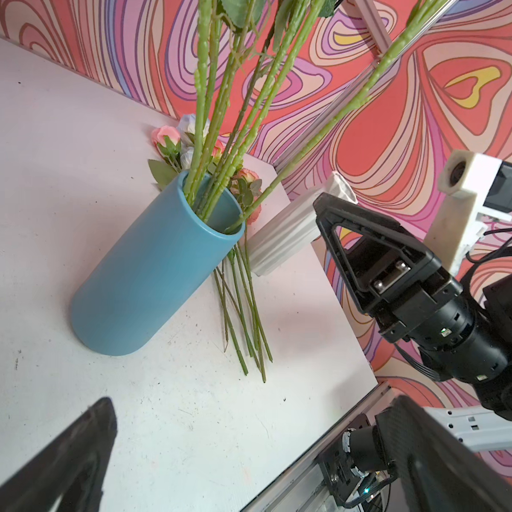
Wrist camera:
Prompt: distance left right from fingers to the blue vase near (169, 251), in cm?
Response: Left 6.5 centimetres.

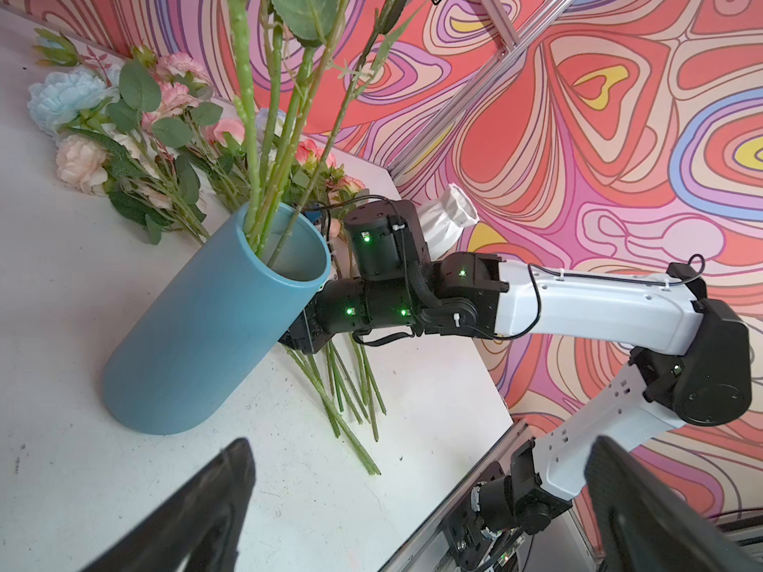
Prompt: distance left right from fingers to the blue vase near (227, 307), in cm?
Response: Left 12.2 centimetres.

